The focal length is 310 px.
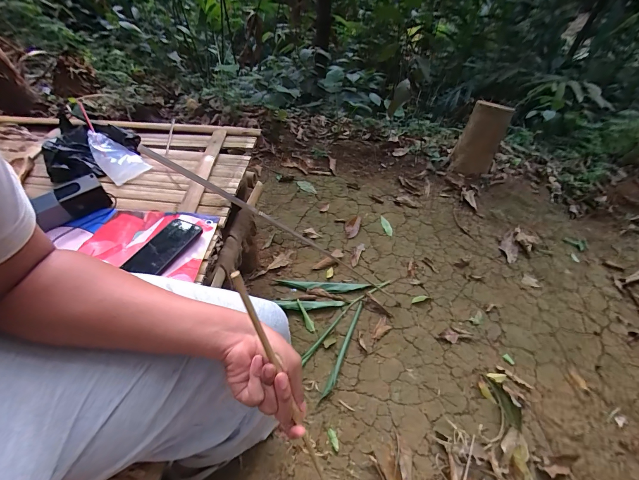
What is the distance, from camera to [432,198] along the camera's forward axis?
59.62 inches

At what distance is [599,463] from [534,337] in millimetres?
346

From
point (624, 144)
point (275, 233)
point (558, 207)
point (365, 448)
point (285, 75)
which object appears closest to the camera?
point (365, 448)

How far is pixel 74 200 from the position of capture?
2.100ft

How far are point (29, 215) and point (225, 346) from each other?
23.9 cm

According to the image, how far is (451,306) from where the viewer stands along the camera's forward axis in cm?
109.8

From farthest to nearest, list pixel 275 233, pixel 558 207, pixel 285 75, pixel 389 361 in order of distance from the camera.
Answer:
pixel 285 75
pixel 558 207
pixel 275 233
pixel 389 361

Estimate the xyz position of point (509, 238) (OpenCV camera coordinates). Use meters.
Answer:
(0.804, -0.004, 1.299)

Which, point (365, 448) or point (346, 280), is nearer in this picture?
point (365, 448)

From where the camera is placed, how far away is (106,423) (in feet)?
1.061

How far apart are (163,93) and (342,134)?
4.166 ft

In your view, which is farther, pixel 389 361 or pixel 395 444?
pixel 389 361

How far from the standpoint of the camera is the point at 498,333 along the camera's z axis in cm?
104.8

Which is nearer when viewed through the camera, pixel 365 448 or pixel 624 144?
pixel 365 448

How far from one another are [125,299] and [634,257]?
1.835m

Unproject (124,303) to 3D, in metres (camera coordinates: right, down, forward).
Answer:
(-0.219, 0.071, 0.344)

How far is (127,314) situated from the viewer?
0.340 metres

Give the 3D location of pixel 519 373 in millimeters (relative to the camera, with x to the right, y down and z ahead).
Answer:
(628, 417, 962)

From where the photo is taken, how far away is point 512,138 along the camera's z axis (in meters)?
1.922

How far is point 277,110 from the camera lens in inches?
71.56

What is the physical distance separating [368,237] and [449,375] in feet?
1.916

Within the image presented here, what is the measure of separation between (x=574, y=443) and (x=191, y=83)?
2.730 metres

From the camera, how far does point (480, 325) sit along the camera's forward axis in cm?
106.2
